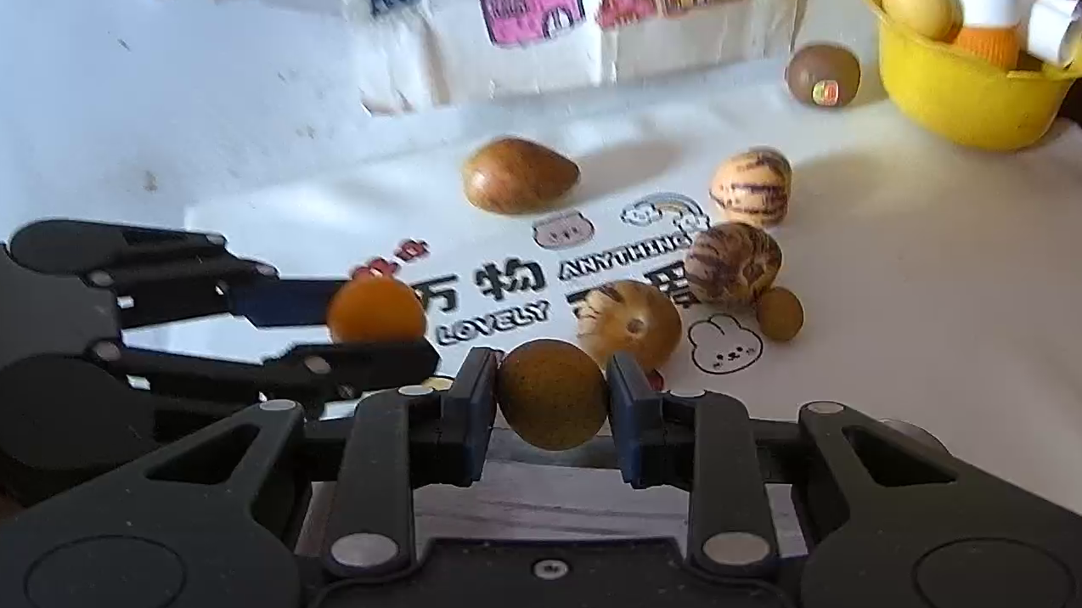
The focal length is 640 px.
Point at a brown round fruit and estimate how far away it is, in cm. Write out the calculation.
Pixel: (551, 390)
Edges: (552, 340), (552, 450)
Span in the image = 450 - 340 = 110 px
True span ≈ 2.3 cm
Distance from the camera = focal length * true span / span in the image = 640 * 2.3 / 110 = 13.4 cm
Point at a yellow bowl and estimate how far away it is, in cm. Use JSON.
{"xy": [948, 90], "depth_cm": 40.5}
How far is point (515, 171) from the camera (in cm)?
40.1
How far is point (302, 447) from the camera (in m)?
0.084
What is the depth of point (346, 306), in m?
0.210
